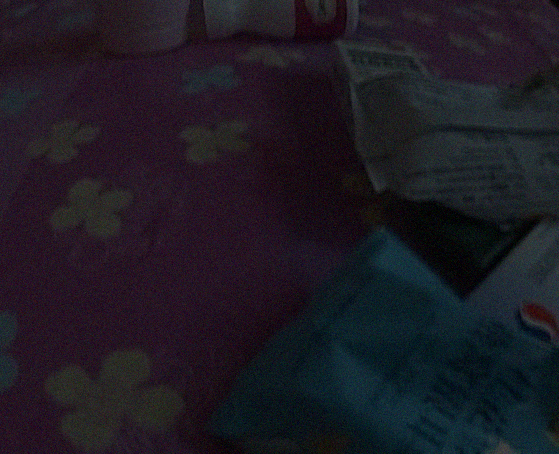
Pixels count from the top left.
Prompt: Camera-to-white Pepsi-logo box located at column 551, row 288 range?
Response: about 16.2 cm

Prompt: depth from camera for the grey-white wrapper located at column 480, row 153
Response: about 18.5 cm

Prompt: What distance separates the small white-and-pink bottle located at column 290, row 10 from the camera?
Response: about 33.0 cm

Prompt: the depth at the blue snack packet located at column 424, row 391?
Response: about 11.7 cm

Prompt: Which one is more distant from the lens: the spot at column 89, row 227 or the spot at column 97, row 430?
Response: the spot at column 89, row 227

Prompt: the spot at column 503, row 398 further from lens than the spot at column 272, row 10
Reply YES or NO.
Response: NO

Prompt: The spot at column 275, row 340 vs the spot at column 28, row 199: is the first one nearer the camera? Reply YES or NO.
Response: YES

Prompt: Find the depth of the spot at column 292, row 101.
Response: about 28.1 cm

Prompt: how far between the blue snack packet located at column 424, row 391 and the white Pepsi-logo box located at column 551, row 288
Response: about 8.2 cm

